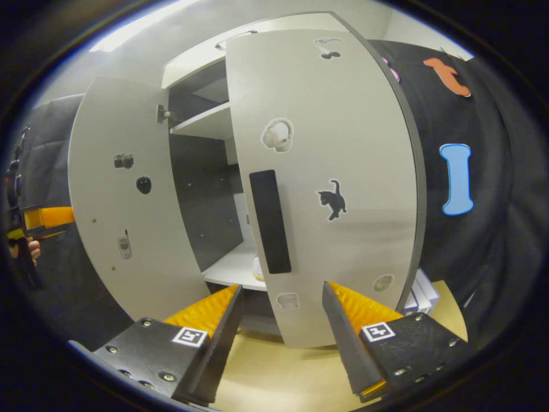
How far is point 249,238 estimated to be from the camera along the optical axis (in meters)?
0.697

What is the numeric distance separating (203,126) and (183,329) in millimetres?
475

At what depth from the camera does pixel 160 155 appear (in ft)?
1.152

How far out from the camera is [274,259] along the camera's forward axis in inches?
10.21

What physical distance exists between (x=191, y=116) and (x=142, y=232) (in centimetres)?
38.8

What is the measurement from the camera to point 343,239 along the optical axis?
0.847 feet

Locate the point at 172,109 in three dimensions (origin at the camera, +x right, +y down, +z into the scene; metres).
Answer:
(-0.273, -0.295, 0.368)

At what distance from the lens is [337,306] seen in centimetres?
10.0

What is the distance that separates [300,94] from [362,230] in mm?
248

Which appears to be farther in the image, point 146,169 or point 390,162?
point 146,169

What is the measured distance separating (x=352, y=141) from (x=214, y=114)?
0.294 metres

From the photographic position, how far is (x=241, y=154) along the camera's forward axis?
0.260 meters

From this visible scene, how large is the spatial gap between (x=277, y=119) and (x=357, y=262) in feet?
0.908

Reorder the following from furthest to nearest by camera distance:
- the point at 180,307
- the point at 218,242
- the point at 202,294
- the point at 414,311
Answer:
the point at 218,242, the point at 202,294, the point at 180,307, the point at 414,311

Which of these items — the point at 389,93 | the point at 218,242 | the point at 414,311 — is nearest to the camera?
the point at 389,93

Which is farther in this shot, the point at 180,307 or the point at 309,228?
the point at 180,307

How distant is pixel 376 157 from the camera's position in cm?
22.0

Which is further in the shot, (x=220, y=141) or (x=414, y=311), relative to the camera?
(x=220, y=141)

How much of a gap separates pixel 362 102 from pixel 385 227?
21.5 centimetres

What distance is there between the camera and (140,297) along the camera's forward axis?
24.7 centimetres

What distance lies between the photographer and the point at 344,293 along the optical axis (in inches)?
4.57

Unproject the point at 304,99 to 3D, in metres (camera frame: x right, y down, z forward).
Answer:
(0.042, -0.175, 0.223)

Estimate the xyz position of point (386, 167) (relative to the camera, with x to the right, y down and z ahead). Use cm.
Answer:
(15.7, -6.2, 21.9)
